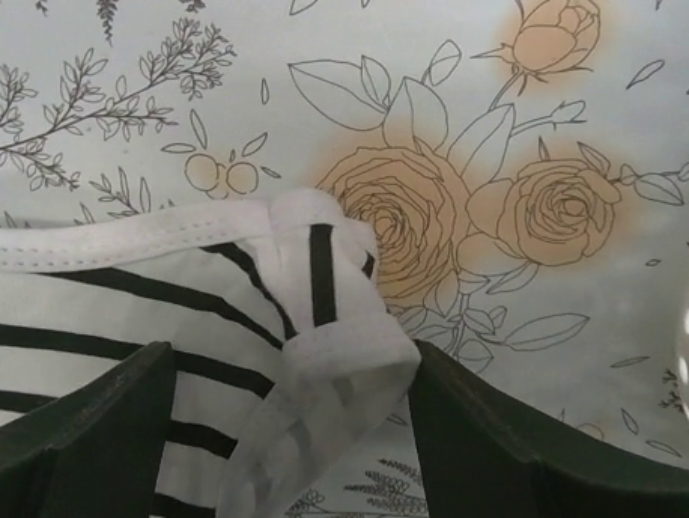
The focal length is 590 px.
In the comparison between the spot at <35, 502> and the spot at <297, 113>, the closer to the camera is the spot at <35, 502>.
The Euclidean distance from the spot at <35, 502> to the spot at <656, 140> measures 5.6 in.
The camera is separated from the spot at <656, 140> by 5.6 in.
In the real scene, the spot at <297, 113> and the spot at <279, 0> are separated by 1.0 in, point to point.
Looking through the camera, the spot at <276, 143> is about 5.8 in away.
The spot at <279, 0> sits 5.5 in from the camera.
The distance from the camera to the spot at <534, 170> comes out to 5.7 in.
